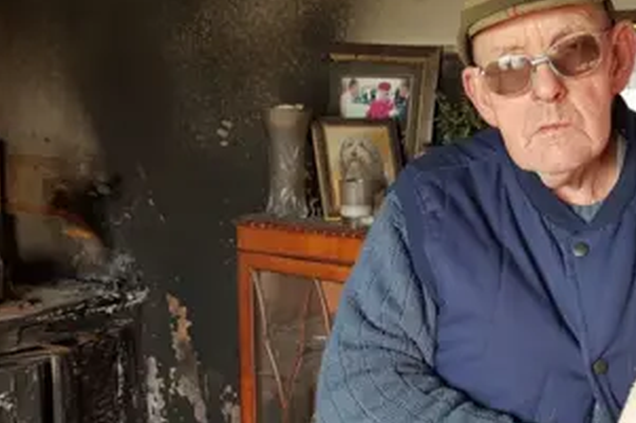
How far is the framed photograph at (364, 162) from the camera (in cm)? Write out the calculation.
Edge pixels: (357, 119), (357, 221)
Real span: about 23.0 cm
Apparent span = 221 - 119 = 102 px
Focal length: about 1040 px
Depth = focal length * real span / apparent span = 1040 * 23.0 / 102 = 234.5 cm
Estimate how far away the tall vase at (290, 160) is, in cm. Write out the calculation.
Edge pixels: (287, 103), (287, 218)
Real span: about 27.1 cm
Apparent span = 218 - 103 = 115 px
Depth = focal length * real span / apparent span = 1040 * 27.1 / 115 = 245.1 cm
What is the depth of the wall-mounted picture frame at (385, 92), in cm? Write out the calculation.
Edge pixels: (329, 99), (435, 99)
Real span: about 24.4 cm
Apparent span = 435 - 329 = 106 px
Depth = focal length * real span / apparent span = 1040 * 24.4 / 106 = 239.4 cm
